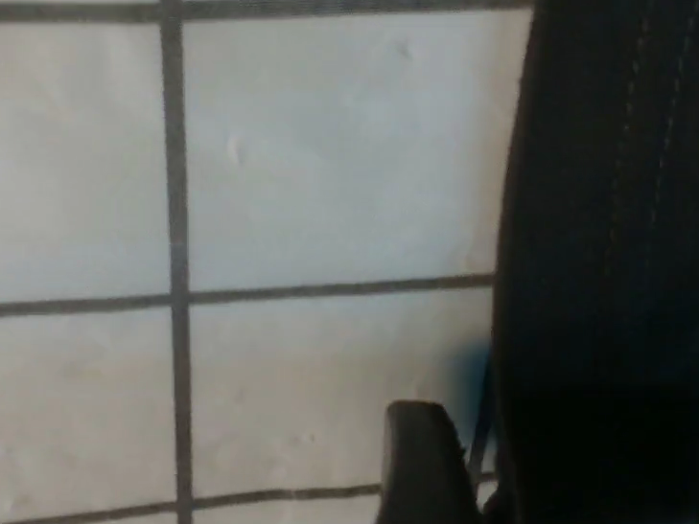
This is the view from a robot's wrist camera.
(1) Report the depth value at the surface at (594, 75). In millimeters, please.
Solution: Approx. 113 millimeters
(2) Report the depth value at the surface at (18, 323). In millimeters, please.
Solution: Approx. 115 millimeters
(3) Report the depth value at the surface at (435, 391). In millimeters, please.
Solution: Approx. 141 millimeters
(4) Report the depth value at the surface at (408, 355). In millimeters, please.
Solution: Approx. 136 millimeters
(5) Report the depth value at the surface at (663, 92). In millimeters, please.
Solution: Approx. 115 millimeters
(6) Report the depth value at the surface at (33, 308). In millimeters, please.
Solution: Approx. 114 millimeters
